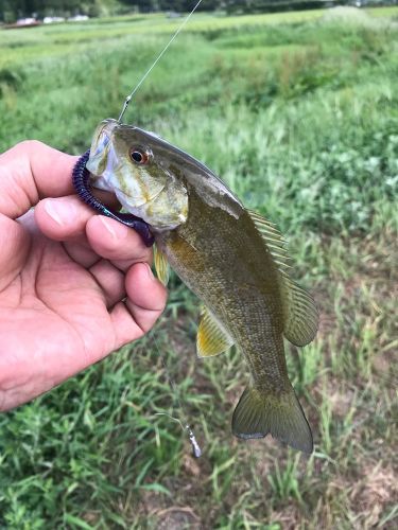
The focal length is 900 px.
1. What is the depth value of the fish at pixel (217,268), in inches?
about 16.0 in
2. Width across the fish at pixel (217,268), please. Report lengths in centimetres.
about 5.7 cm
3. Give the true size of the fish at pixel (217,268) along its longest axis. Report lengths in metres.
about 0.175 m
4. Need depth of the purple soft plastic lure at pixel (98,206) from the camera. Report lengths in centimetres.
about 40.3 cm
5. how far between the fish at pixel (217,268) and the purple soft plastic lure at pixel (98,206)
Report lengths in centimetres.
about 6.0 cm
